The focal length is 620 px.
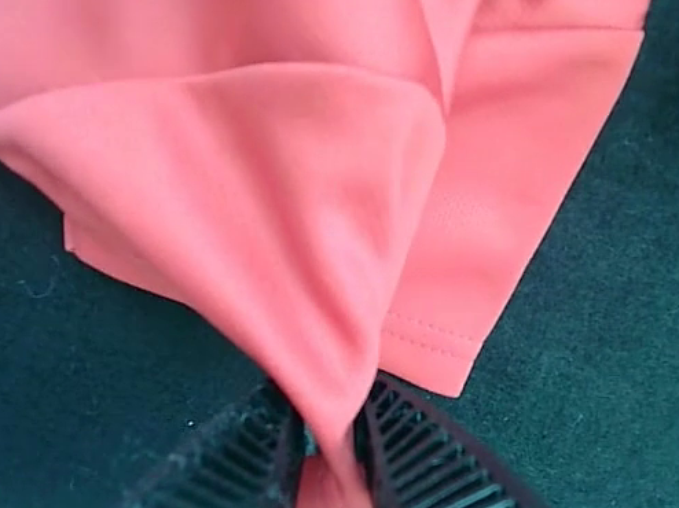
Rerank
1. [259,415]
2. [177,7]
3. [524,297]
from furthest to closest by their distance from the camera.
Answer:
[524,297], [177,7], [259,415]

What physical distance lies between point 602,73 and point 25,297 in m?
0.16

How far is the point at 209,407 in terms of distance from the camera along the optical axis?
0.614 ft

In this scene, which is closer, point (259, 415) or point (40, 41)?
point (259, 415)

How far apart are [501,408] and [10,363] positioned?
144 mm

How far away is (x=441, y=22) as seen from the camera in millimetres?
133

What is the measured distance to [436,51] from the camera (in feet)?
0.44

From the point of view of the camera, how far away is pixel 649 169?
0.518ft

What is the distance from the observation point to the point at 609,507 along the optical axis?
7.55 inches

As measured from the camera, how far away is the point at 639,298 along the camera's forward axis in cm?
16.9

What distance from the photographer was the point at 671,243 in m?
0.16

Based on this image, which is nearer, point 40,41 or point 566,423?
point 40,41

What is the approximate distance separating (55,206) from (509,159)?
0.12m

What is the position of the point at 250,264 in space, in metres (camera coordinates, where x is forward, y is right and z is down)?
(0.128, -0.018, 0.002)

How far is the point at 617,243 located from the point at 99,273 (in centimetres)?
14.1

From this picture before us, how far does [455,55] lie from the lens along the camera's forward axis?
5.36 inches

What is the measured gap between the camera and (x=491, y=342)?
176mm

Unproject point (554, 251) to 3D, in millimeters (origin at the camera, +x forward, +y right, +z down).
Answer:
(166, 58, -1)

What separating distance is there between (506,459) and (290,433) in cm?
10.4

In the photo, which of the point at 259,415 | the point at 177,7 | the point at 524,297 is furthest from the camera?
the point at 524,297

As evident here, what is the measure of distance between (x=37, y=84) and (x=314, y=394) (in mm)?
93

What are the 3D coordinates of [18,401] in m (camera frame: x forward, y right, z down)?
(0.190, -0.096, 0.044)

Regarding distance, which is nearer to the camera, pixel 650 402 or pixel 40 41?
pixel 40 41
